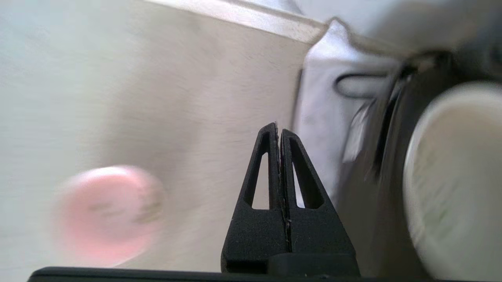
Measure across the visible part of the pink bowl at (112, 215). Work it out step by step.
True span ≈ 13.2 cm
Edges: (57, 214), (158, 217)
Span in the image = √((158 − 57)² + (217 − 214)²) = 101 px
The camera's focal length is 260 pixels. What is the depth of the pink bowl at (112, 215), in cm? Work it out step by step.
Distance from the camera = focal length × true span / span in the image = 260 × 13.2 / 101 = 34.0 cm
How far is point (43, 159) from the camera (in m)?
0.35
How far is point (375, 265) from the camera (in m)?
0.25
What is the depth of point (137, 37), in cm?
40.8
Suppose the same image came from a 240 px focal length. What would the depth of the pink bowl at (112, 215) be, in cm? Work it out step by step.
Distance from the camera = focal length × true span / span in the image = 240 × 13.2 / 101 = 31.4 cm
